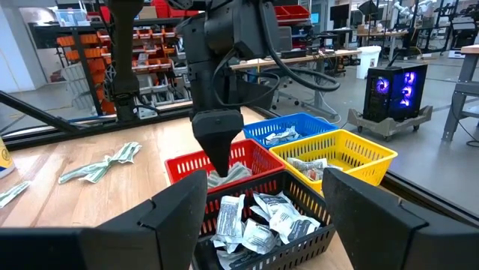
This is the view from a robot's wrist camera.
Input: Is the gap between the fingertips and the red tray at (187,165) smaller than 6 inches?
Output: no
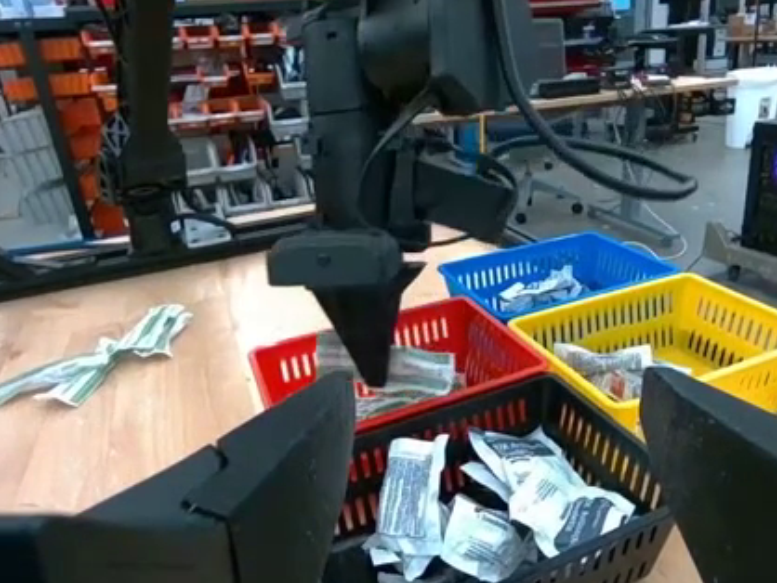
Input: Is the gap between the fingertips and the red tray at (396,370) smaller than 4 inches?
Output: no
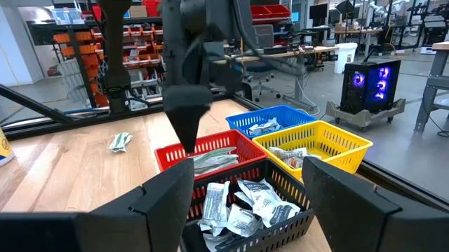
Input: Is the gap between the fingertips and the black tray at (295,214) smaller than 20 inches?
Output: yes
